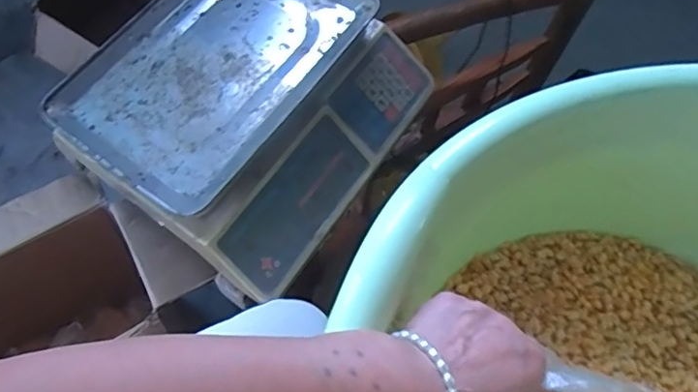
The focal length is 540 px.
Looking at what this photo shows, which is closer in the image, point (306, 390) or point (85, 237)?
point (306, 390)

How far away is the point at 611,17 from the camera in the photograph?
125.5 centimetres

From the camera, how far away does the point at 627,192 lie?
549 mm

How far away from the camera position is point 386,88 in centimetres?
63.3

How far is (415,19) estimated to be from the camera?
755 millimetres

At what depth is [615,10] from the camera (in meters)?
1.278

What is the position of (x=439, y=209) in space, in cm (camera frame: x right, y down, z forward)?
(6.3, 0.9, 40.5)

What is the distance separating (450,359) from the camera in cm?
33.6

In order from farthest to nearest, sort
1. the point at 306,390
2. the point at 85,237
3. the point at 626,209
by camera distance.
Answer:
the point at 85,237 > the point at 626,209 > the point at 306,390

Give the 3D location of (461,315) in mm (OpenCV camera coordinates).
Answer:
(68, 74, 360)

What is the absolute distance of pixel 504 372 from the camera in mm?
343

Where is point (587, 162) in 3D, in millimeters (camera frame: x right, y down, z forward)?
(207, -32, 509)

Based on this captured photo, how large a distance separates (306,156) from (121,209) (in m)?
0.284

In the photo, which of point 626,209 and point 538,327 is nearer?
point 538,327

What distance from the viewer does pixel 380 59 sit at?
63.0cm

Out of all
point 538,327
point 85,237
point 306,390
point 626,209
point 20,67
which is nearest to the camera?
point 306,390

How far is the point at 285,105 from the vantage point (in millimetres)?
549

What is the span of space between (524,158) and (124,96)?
41.7 cm

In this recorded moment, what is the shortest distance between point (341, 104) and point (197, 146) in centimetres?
16.3

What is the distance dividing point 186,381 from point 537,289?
0.365 meters

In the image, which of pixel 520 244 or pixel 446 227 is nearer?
pixel 446 227

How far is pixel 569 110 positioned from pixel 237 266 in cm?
32.8

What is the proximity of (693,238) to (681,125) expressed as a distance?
0.150 m
